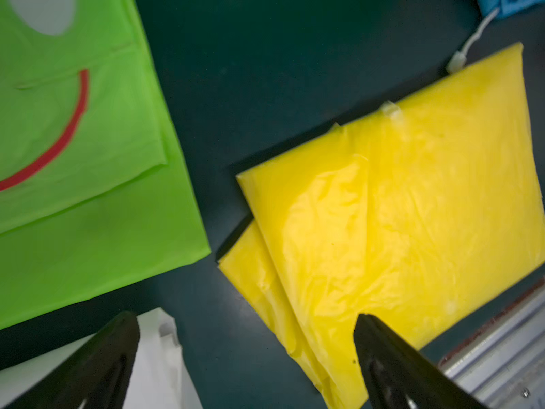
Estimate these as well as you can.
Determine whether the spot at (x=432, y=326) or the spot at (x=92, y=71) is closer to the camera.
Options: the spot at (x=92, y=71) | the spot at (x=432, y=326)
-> the spot at (x=92, y=71)
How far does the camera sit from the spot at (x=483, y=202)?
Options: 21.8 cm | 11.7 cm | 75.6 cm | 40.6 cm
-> 21.8 cm
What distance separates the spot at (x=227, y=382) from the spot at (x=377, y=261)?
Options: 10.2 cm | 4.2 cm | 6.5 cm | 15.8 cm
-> 15.8 cm
